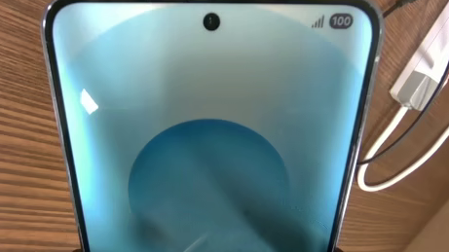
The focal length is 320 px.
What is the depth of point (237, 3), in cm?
6.5
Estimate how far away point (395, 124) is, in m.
0.355
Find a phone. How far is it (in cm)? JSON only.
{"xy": [211, 81], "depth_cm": 7.1}
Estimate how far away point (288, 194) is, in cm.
8.1
